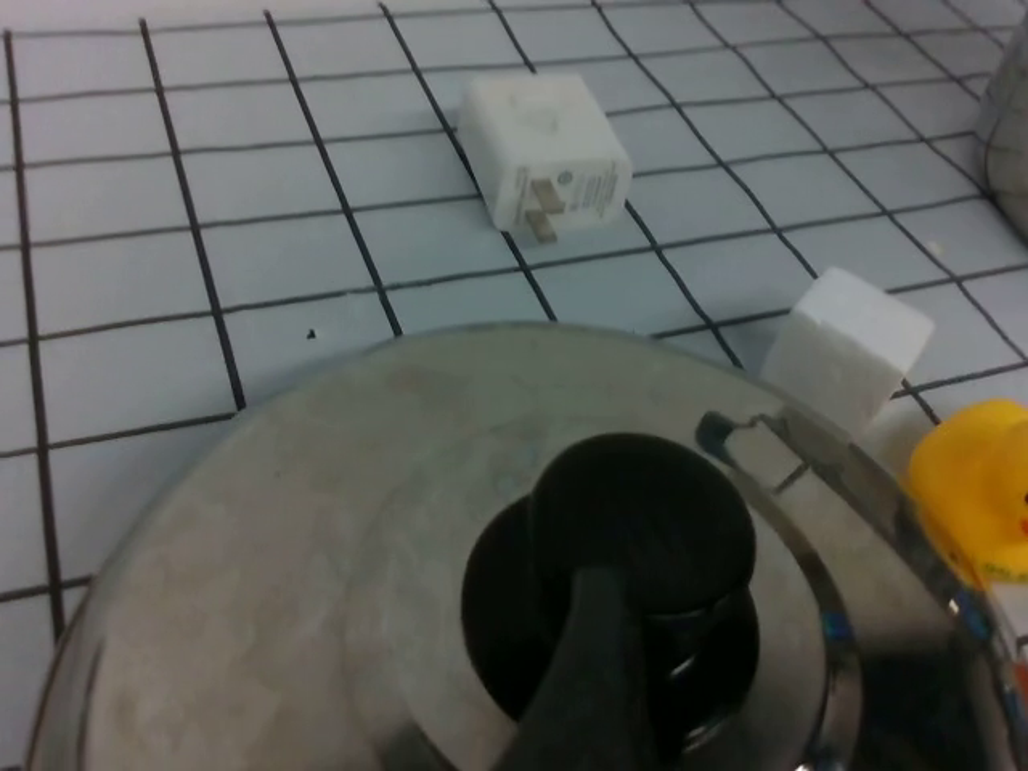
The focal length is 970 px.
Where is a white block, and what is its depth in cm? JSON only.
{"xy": [852, 341], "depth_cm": 25.4}
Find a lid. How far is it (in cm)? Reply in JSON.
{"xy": [273, 625], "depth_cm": 16.8}
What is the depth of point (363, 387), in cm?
20.9
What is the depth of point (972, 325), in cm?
31.6
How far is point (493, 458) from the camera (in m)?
0.192
